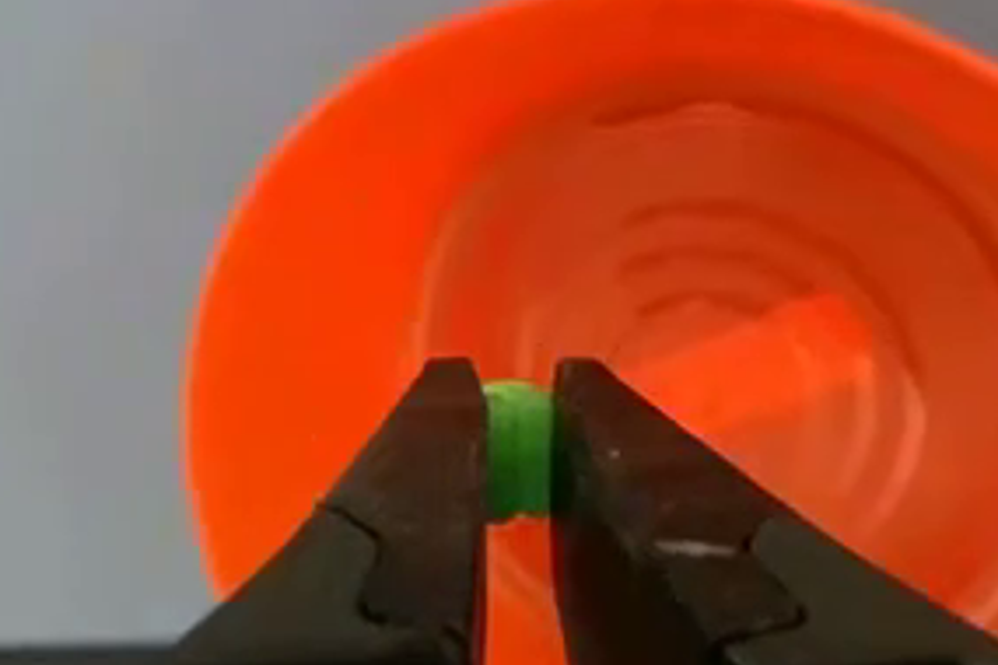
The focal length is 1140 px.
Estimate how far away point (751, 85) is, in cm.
14.3
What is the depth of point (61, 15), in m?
0.193
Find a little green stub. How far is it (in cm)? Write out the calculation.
Location: (520, 411)
Edge pixels: (518, 383), (518, 516)
Span in pixels = 516 - 383 = 133 px
Real span ≈ 1.1 cm
Distance from the camera = focal length · real span / span in pixels = 1140 · 1.1 / 133 = 9.4 cm
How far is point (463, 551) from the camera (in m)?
0.066
